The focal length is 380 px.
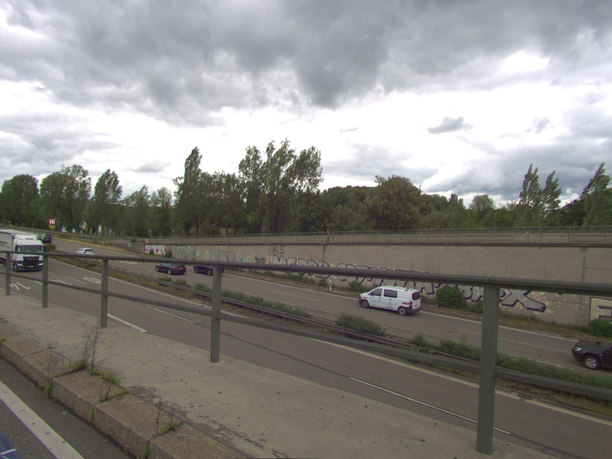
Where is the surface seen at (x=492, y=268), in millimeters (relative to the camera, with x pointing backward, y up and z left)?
(-31224, -2984, -14622)

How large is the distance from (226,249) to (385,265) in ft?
77.5

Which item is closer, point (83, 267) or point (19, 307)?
point (19, 307)

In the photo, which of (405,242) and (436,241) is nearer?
(405,242)

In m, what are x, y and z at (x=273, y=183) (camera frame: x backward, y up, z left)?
(-61.12, 7.30, 5.30)

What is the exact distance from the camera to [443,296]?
32.9 metres

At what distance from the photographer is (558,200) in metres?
43.4

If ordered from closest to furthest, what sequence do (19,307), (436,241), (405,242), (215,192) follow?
1. (19,307)
2. (405,242)
3. (436,241)
4. (215,192)

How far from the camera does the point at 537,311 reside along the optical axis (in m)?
29.3

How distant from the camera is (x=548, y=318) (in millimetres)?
28996

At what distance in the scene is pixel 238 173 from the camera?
223 feet

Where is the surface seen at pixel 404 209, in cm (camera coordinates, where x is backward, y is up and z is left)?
(-4613, 229, -1162)

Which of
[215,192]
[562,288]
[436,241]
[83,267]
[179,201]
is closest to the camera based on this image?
[562,288]

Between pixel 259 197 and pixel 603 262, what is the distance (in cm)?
4578

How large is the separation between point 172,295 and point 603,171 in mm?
40551

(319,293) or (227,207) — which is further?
(227,207)

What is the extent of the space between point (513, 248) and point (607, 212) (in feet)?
41.1

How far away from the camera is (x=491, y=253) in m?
31.3

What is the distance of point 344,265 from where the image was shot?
130ft

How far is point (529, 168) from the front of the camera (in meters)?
40.3

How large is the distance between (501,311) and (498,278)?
97.5 inches

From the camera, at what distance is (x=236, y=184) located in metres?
68.6

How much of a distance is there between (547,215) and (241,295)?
1409 inches
